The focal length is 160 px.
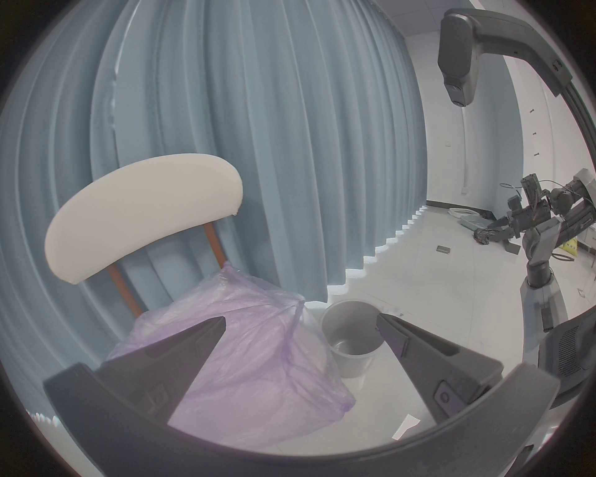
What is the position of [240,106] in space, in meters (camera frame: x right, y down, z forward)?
(-0.172, -0.395, 0.378)

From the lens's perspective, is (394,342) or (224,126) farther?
(224,126)

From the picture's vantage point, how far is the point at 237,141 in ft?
1.393

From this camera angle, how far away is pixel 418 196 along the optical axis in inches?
63.71

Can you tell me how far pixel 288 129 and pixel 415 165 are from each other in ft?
5.397

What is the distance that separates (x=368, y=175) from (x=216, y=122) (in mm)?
847

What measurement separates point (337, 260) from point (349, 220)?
241 mm

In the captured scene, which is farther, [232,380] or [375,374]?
[375,374]

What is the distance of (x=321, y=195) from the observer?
0.717 meters

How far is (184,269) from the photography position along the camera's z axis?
441 millimetres

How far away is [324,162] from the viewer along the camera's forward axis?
65.5cm

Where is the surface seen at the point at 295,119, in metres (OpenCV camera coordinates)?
(-0.009, -0.428, 0.492)

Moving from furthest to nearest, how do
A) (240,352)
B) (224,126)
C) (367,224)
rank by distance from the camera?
(367,224) > (224,126) > (240,352)

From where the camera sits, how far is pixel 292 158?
1.806 ft

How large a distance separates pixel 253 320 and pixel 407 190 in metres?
1.694

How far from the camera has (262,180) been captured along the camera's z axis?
48.4 centimetres

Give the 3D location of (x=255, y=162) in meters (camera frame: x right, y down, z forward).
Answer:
(-0.126, -0.228, 0.443)

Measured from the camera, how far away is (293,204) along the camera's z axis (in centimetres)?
61.9

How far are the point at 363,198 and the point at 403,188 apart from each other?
78.2cm

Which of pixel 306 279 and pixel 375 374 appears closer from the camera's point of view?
pixel 375 374

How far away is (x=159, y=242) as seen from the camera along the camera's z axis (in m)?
0.367

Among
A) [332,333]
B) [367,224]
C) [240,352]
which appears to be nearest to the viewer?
[240,352]

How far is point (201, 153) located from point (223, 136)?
128 mm
